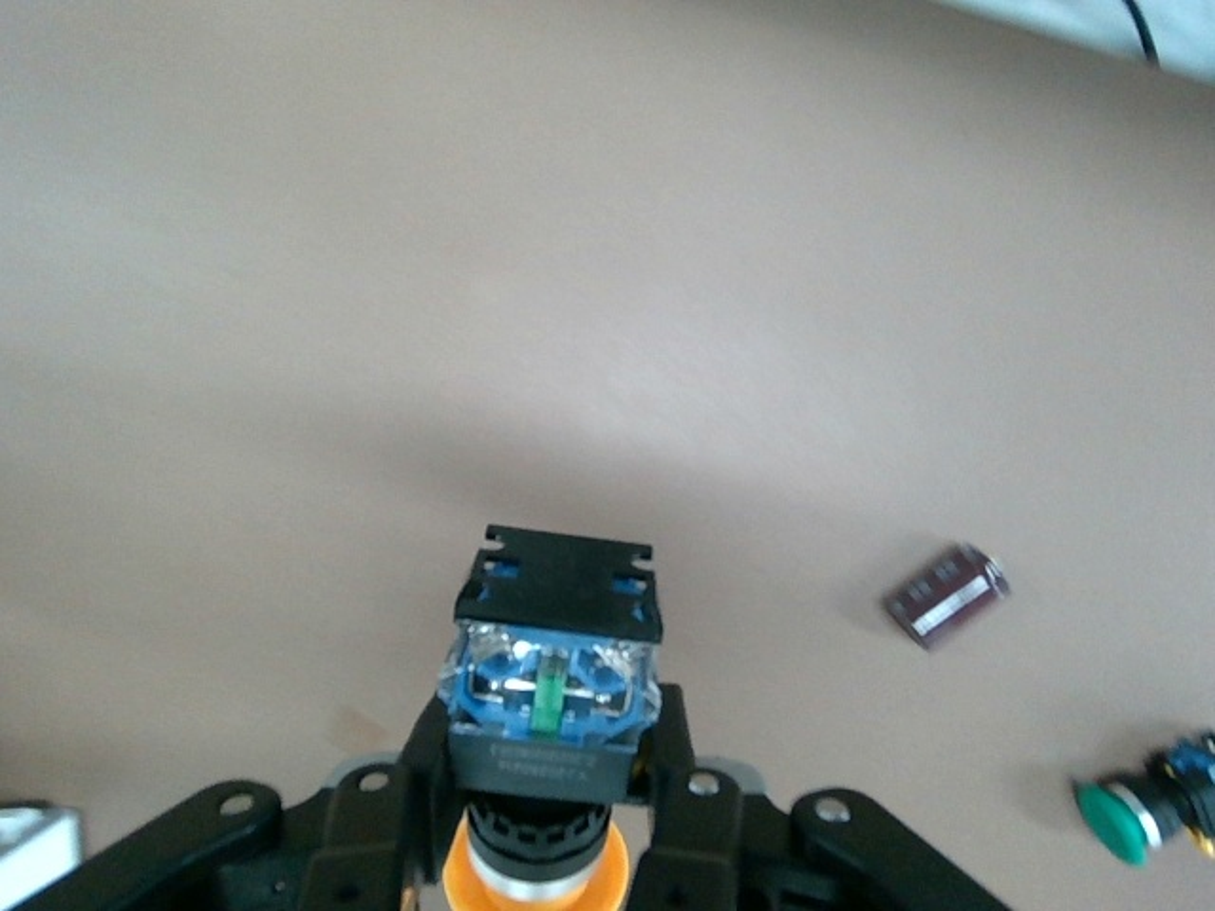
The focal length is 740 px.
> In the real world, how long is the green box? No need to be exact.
not found
> In this picture, how far from the camera is the yellow button? No need to be exact.
approximately 13 cm
> Give the pixel coordinates of a dark red cylinder.
[946, 596]
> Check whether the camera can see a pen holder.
no
> Point to the green-capped button, then give the depth in centimetres.
[1140, 813], 36 cm
